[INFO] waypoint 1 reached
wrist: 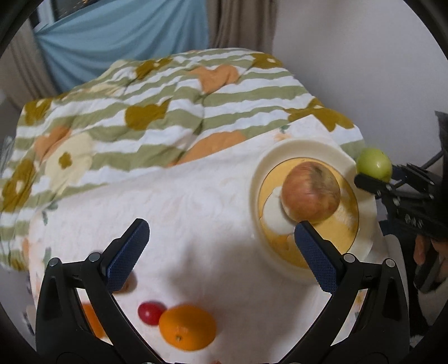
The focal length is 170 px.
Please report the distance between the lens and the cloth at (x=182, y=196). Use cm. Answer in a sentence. The camera is 22.6 cm from the cloth at (x=182, y=196).
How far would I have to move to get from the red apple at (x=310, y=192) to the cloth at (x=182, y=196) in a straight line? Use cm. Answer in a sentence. It's about 15.9 cm.
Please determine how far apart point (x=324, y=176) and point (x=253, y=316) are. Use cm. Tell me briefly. Close to 17.9 cm.
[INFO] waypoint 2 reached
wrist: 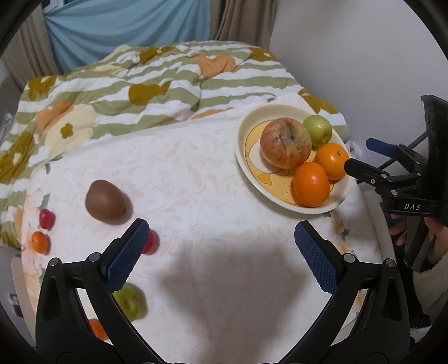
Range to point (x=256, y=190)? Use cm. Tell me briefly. Estimated at 23.4 cm.
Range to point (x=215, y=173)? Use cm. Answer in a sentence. The camera is 24.2 cm from point (x=215, y=173).
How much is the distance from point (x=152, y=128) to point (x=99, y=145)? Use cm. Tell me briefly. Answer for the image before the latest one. Roughly 24.0 cm.
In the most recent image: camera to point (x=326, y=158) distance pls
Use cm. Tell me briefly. Roughly 21.4 cm.
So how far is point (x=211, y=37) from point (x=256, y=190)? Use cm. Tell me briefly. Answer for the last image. Somewhere around 137.7 cm.
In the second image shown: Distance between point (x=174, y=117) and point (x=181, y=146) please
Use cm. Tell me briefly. Around 27.2 cm, point to point.
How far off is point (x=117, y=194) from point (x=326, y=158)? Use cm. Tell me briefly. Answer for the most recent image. Just about 28.5 cm.
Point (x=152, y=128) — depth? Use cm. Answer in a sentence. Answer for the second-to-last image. I'd estimate 48.1 cm.
